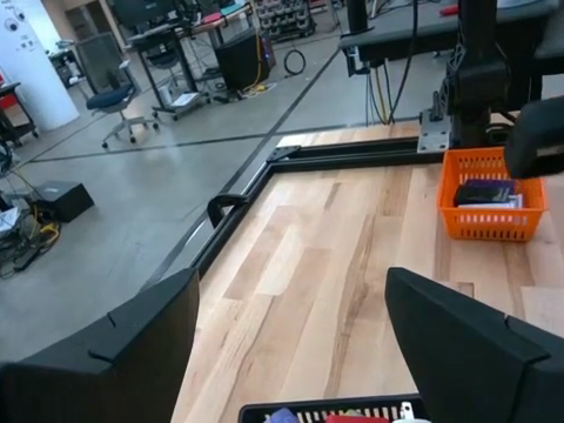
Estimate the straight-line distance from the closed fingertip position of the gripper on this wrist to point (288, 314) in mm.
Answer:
371

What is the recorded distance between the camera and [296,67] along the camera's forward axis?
5252 millimetres

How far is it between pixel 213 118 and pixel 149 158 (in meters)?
0.949

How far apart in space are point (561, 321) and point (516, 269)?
7.5cm

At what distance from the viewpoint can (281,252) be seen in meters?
0.572

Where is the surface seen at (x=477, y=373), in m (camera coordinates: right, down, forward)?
(0.035, 0.029, 0.070)

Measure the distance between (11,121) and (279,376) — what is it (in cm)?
620.1

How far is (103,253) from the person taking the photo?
2.538 meters

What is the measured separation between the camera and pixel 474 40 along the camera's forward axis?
0.537 meters

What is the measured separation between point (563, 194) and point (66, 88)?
20.745ft

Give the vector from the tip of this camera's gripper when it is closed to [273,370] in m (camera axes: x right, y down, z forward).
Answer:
(-0.014, 0.150, 0.295)

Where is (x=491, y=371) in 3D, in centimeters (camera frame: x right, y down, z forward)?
(3.6, 2.8, 6.7)

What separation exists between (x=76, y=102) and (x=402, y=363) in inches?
255.00

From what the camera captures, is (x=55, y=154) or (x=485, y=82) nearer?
(x=485, y=82)

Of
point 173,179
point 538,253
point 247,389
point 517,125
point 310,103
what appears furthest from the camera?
point 310,103

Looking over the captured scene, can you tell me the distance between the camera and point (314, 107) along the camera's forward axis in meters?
3.824

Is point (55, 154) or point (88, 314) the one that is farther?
point (55, 154)

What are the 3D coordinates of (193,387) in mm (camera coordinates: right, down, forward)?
(-98, 193, 409)

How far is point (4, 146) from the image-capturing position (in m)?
3.243

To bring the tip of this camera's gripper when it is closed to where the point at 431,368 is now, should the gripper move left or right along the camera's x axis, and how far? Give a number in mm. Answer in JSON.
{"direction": "right", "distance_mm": 29}

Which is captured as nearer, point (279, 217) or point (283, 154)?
point (279, 217)

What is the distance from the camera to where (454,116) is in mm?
633

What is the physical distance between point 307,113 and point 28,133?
4.334 m

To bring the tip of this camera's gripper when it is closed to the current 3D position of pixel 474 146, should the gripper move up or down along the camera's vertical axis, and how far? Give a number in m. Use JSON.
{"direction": "up", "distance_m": 0.125}

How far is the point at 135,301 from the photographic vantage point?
0.078 metres

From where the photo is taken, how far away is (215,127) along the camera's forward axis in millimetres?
4110

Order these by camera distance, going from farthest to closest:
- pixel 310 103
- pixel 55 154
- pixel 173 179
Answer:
1. pixel 55 154
2. pixel 310 103
3. pixel 173 179
